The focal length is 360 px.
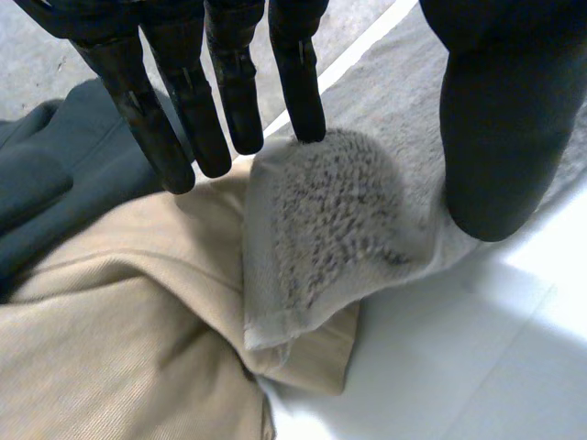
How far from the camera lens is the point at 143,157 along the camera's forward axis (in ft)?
0.55

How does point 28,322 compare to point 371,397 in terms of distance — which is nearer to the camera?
point 28,322

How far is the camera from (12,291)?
0.11 meters

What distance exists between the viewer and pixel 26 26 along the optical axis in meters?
0.47

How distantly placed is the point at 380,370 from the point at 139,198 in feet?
0.38

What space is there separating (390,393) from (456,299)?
0.136ft

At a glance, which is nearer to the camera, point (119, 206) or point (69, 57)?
point (119, 206)

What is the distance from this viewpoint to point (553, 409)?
0.09 m

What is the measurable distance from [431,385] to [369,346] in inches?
1.18

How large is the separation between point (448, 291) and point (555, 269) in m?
0.04

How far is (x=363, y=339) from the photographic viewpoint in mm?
144

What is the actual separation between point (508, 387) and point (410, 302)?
4.6 centimetres

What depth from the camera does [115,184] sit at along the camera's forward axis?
5.68 inches

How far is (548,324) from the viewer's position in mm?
106

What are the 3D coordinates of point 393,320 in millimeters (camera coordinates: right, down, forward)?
(39, 38, 142)

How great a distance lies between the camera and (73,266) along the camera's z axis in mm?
110

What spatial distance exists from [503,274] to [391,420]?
6.3 centimetres

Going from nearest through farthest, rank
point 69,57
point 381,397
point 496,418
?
1. point 496,418
2. point 381,397
3. point 69,57

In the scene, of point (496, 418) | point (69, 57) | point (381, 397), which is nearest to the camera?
point (496, 418)

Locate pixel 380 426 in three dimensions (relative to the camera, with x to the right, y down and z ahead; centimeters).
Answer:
(2.8, 6.6, 11.6)

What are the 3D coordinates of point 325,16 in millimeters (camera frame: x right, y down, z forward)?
(54, -366, 634)

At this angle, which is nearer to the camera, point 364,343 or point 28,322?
point 28,322

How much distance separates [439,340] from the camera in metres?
0.12
